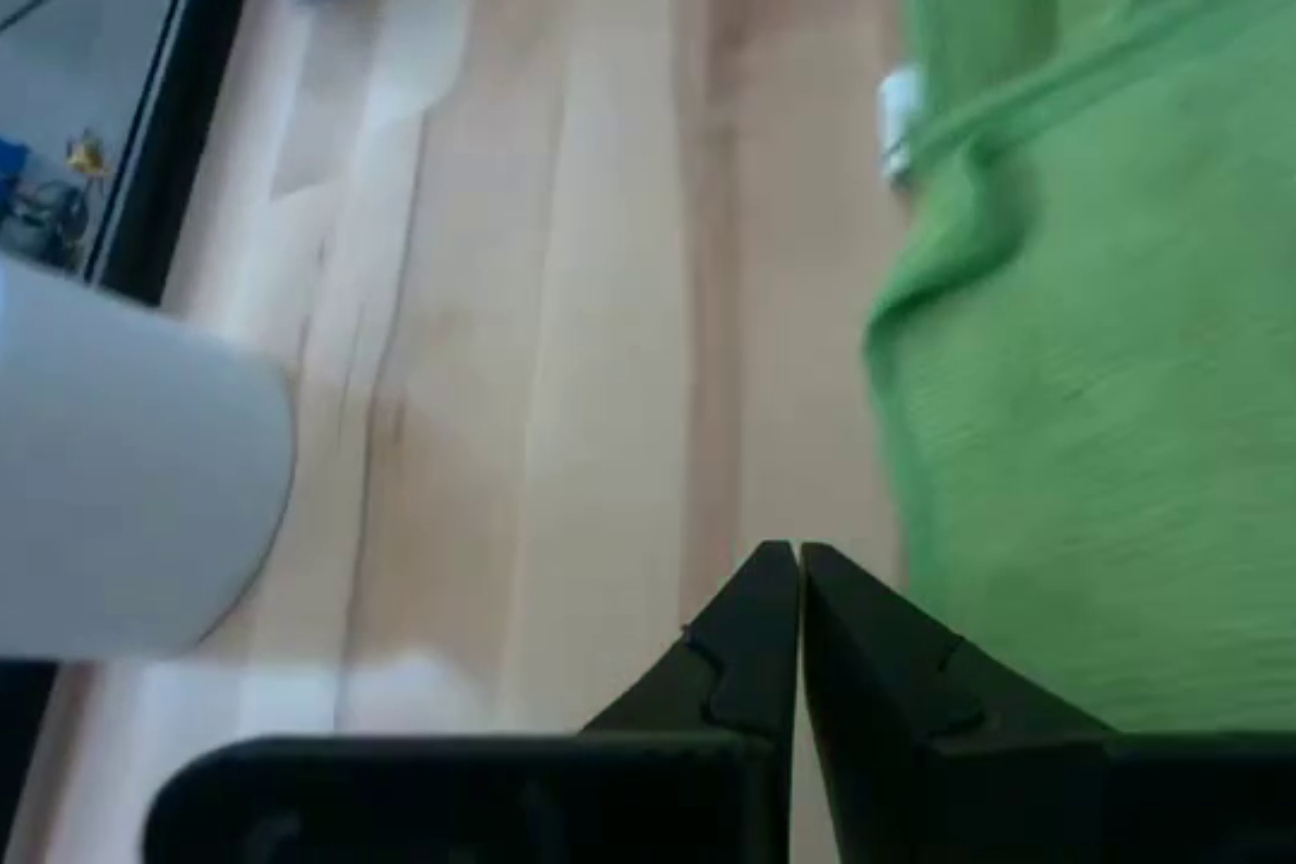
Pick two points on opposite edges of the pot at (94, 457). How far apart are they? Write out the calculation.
Real size ≈ 9.7 cm
Opposite edges: (122, 298), (122, 656)
Size in the image = 656 - 298 = 358 px
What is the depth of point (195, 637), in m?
0.214
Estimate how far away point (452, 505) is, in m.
0.193
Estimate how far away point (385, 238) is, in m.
0.240
